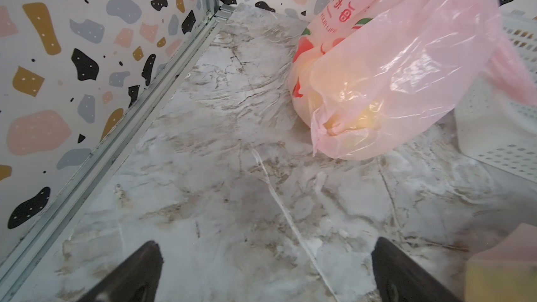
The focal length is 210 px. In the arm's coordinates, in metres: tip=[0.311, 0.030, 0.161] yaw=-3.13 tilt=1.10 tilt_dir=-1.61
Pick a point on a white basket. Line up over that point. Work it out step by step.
White basket: at (507, 136)
Where the gripper would land: (251, 276)
Gap right in the picture ~ 0.289 m
Gap up in the picture ~ 0.125 m
Picture right, in the arm's axes = (cos(yaw), sin(yaw)) = (cos(-3.13), sin(-3.13)) = (-1.000, -0.012)
Picture up, in the arm's axes = (-sin(yaw), cos(yaw)) = (0.012, -1.000)
Move = gap right * picture right + gap up * picture up = 0.289 * (-1.000, -0.012) + 0.125 * (0.012, -1.000) = (-0.287, -0.128) m
New position = tip + move = (0.311, 0.030) + (-0.287, -0.128) = (0.024, -0.098) m
Length of the move = sqrt((-0.287)**2 + (-0.128)**2) = 0.314 m
Lined up before moving (within 0.02 m)? 0.314 >= 0.02, so no
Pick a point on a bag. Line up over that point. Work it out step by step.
Bag: at (395, 49)
Where the gripper would land: (251, 276)
Gap right in the picture ~ 0.118 m
Gap up in the picture ~ 0.155 m
Picture right, in the arm's axes = (cos(yaw), sin(yaw)) = (cos(-3.13), sin(-3.13)) = (-1.000, -0.012)
Picture up, in the arm's axes = (-sin(yaw), cos(yaw)) = (0.012, -1.000)
Move = gap right * picture right + gap up * picture up = 0.118 * (-1.000, -0.012) + 0.155 * (0.012, -1.000) = (-0.116, -0.156) m
New position = tip + move = (0.311, 0.030) + (-0.116, -0.156) = (0.195, -0.126) m
Length of the move = sqrt((-0.116)**2 + (-0.156)**2) = 0.194 m
Lined up before moving (within 0.02 m)? 0.194 >= 0.02, so no
